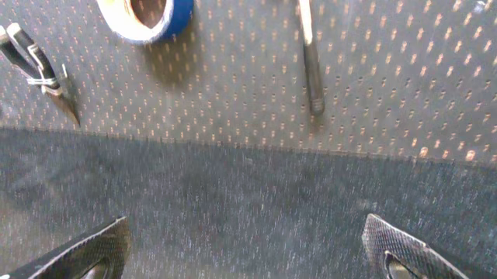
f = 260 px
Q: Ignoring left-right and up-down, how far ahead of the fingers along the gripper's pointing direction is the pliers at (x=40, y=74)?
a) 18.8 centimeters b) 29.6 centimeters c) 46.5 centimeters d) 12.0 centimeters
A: b
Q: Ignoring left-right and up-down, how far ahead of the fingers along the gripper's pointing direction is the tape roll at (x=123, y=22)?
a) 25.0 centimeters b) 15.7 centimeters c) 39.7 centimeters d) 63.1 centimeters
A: a
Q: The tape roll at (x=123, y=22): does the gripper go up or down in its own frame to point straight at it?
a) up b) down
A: a
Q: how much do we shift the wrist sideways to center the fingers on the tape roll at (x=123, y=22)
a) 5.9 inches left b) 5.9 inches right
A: a
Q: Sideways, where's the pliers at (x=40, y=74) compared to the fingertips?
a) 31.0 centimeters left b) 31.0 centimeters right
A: a
